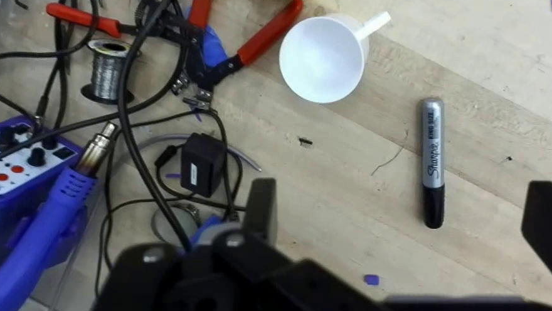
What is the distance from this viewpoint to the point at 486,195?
467mm

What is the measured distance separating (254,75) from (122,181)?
0.228m

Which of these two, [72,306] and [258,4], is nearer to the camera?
[258,4]

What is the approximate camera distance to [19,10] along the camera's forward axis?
53.8 cm

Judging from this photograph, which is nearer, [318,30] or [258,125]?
[318,30]

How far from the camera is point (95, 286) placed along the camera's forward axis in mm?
660

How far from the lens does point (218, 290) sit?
115 millimetres

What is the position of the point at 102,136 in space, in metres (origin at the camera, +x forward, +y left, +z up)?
(0.509, 0.184, 0.021)

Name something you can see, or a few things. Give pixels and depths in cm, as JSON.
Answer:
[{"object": "metal nozzle", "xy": [95, 153], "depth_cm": 50.5}, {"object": "pale wooden worktop", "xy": [514, 71], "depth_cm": 41.5}, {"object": "white control panel", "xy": [2, 161], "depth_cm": 52.3}]

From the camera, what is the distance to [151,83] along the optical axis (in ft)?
1.749

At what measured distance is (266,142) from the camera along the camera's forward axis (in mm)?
519

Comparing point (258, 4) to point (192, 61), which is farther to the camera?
point (192, 61)

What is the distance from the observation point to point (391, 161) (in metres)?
0.484

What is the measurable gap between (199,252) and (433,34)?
1.234 ft

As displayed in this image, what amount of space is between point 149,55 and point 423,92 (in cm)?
29.8

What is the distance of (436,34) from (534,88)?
0.106 meters

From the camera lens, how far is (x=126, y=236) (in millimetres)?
627

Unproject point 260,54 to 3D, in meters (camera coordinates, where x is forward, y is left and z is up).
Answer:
(0.477, 0.015, 0.105)
